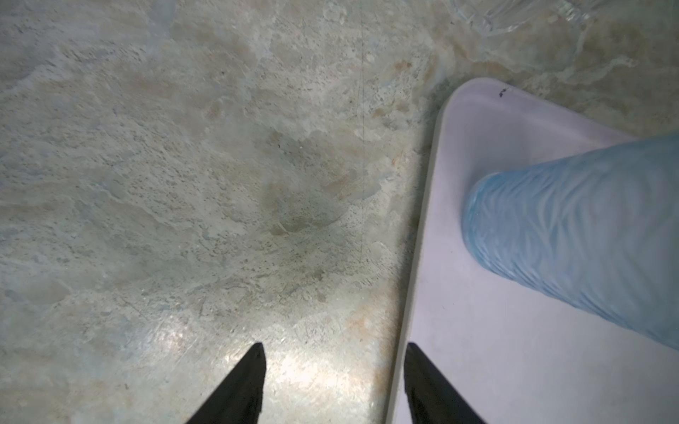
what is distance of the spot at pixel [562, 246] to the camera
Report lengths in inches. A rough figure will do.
4 in
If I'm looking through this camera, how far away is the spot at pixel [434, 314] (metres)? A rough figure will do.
0.16 m
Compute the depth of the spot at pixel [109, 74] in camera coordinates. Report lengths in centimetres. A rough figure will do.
12 cm
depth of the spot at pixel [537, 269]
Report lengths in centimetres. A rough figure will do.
12 cm
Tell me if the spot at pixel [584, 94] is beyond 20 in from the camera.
no
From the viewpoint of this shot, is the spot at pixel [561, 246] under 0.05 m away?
no
